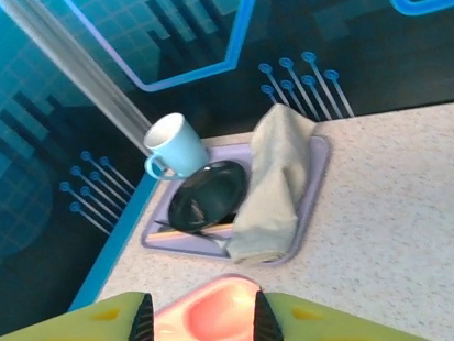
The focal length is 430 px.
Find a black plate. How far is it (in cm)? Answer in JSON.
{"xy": [211, 194], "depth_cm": 71.3}
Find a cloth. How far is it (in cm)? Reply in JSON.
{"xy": [265, 226], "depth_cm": 58.6}
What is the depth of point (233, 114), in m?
0.781
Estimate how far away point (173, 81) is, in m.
0.778
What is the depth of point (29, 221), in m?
0.736
